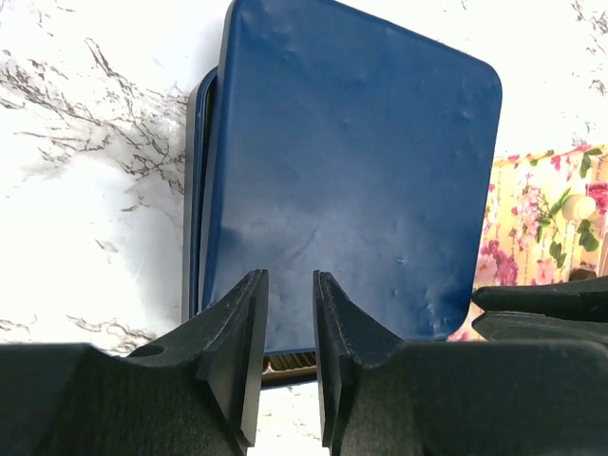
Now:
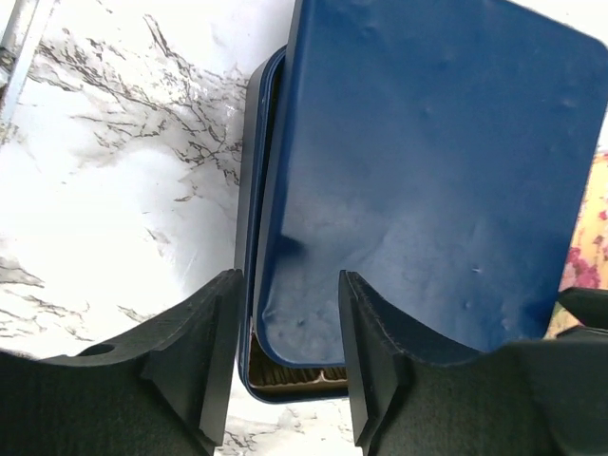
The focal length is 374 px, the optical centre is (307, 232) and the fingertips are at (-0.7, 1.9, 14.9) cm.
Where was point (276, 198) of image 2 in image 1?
[214, 200]
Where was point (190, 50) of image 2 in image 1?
[130, 70]
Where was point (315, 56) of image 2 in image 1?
[244, 76]
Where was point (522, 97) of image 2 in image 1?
[428, 109]
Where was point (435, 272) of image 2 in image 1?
[364, 263]
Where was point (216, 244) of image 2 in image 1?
[164, 250]
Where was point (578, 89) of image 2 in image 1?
[473, 103]
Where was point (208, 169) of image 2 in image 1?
[153, 180]
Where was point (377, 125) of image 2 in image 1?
[302, 135]
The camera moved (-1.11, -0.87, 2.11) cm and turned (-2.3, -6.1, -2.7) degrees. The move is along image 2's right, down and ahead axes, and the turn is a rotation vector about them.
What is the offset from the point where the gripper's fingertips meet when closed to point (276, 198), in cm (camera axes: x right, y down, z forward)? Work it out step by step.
In image 1: (214, 200)
Lens distortion: small
Corrected for the turn = (214, 200) rotated by (2.3, 6.1, 2.7) degrees = (257, 182)
Shift in x = 257 - 276 = -19 px
Pixels from centre = 257 - 307 = -50 px
Depth = (focal length * move right - pixels from centre * move ahead) / shift = (374 * (-1.11) - (-50) * 2.11) / (-19) = (-415.14 - (-105.5)) / (-19) = -309.64 / (-19) = 16.3 cm
Right of the camera = (x - centre x) * depth / focal length = (276 - 307) * 16.3 / 374 = -1.4 cm
Down from the camera = (y - centre y) * depth / focal length = (198 - 232) * 16.3 / 374 = -1.5 cm
Offset = (right, down, depth) - fingertips = (-1.4, -1.5, 16.3) - (-0.7, 1.9, 14.9) = (-0.7, -3.4, 1.4) cm
If I closed now, would that point be between the fingertips? no
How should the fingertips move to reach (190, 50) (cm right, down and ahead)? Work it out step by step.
In image 1: (130, 70)
Lens distortion: small
Corrected for the turn = (130, 70) rotated by (2.3, 6.1, 2.7) degrees = (182, 52)
Shift in x = 182 - 190 = -8 px, too small to triangulate
Depth by eye ~ 19.5 cm
Right of the camera = (x - centre x) * depth / focal length = (190 - 307) * 19.5 / 374 = -6.1 cm
Down from the camera = (y - centre y) * depth / focal length = (50 - 232) * 19.5 / 374 = -9.5 cm
Offset = (right, down, depth) - fingertips = (-6.1, -9.5, 19.5) - (-0.7, 1.9, 14.9) = (-5.4, -11.4, 4.6) cm
If I closed now, would that point be between the fingertips? no
